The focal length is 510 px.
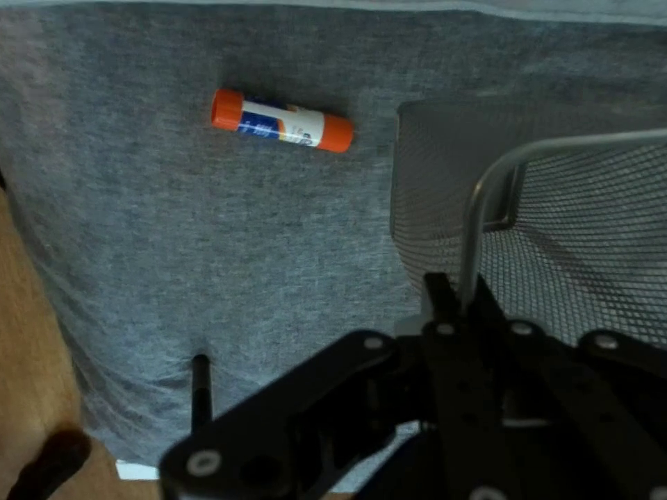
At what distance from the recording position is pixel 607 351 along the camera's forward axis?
113mm

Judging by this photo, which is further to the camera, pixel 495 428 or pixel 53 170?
pixel 53 170

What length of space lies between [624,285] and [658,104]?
306 mm

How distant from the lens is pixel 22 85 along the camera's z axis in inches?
16.32

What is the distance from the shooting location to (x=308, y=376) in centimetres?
10.8

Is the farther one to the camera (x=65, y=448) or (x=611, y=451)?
(x=65, y=448)

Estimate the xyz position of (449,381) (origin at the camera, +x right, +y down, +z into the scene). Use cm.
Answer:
(2.3, 2.6, 9.8)

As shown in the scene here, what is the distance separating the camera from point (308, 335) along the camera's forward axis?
544mm

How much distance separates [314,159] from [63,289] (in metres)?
0.314

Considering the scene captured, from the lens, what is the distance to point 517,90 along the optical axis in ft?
1.380

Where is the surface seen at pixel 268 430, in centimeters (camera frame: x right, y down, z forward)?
(-1.2, 3.2, 9.2)

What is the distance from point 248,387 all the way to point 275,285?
0.168 m

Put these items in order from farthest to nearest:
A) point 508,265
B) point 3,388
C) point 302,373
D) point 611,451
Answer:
point 3,388 > point 508,265 > point 302,373 > point 611,451

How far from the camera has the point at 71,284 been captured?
53.0 cm

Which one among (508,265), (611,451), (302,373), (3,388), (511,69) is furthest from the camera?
(3,388)

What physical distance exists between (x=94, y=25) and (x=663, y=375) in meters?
0.400

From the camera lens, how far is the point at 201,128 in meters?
0.403

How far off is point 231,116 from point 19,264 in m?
0.947

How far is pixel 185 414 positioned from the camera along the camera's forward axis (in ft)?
2.047

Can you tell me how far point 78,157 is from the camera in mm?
432

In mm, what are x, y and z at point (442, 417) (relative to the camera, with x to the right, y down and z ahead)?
(19, 29, 87)

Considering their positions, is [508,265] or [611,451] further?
[508,265]
